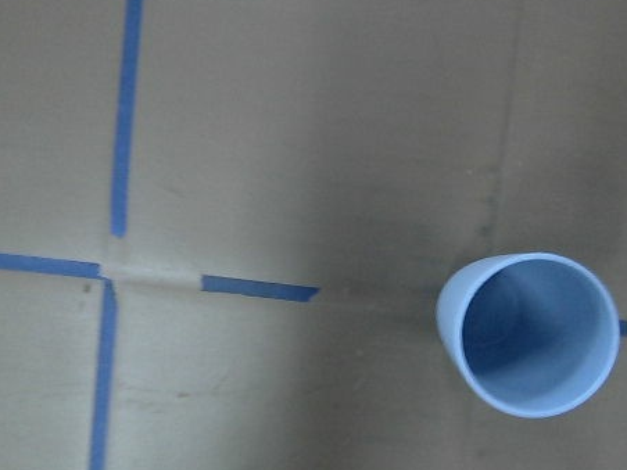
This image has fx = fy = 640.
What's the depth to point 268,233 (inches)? roughly 16.0 inches
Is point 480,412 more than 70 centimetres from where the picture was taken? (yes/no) no
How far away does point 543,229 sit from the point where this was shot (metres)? roughly 0.402 metres
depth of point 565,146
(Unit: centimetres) roughly 40.0 centimetres
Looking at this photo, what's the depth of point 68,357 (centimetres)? roughly 41.0 centimetres
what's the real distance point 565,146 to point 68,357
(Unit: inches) roughly 13.4 inches
